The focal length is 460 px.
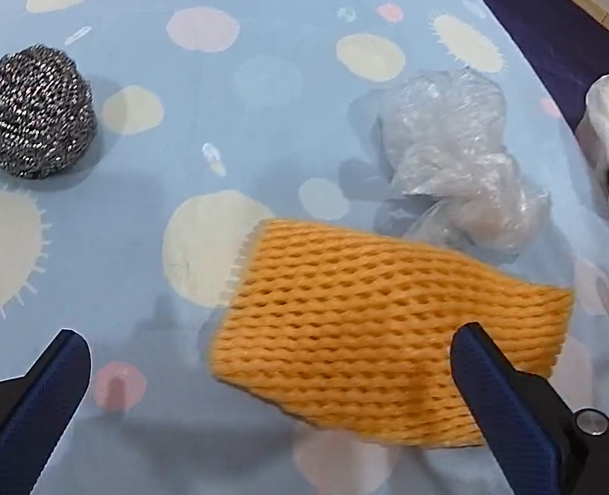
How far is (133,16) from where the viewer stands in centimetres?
25.1

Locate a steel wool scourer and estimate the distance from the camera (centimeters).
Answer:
(34, 123), 15.6 centimeters

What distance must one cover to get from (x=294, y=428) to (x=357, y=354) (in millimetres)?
37

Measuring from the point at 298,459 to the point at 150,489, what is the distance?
5.4 cm

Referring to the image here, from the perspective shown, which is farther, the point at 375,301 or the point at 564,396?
the point at 564,396

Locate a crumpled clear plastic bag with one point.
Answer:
(452, 160)

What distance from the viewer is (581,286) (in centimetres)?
22.1

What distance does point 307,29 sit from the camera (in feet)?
0.891

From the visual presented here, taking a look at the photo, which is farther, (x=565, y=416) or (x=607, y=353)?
(x=607, y=353)

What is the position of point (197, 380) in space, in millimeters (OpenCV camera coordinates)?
(-39, 50, 162)

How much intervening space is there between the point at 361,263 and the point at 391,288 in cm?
1.5

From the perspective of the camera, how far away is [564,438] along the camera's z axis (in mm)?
70

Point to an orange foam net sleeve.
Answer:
(385, 355)

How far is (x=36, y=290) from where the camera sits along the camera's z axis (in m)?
0.162

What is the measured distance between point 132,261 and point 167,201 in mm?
32

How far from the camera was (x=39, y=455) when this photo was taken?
8.0cm

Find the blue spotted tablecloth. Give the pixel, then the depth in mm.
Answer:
(266, 26), 266 mm

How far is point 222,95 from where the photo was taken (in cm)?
23.1

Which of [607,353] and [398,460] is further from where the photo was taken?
[607,353]

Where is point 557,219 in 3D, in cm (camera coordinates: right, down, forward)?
(14.8, -1.2, 24.1)

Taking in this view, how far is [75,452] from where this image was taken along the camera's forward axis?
0.456ft
